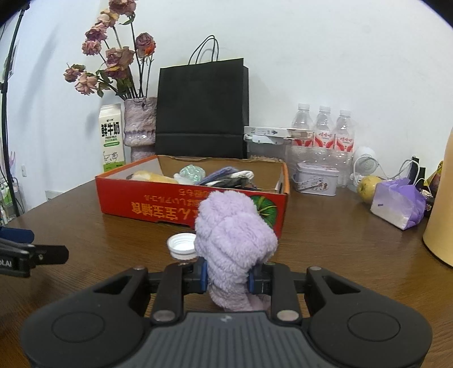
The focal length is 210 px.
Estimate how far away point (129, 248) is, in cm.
25.8
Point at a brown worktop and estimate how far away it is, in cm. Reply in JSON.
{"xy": [339, 249], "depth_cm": 26.6}
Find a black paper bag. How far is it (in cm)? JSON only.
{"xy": [202, 109], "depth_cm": 50.3}
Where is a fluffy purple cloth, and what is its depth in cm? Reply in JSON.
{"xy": [233, 241], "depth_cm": 10.1}
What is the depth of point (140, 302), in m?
0.072
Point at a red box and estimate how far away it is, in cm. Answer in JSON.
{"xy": [158, 202], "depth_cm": 30.8}
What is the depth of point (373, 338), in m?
0.037
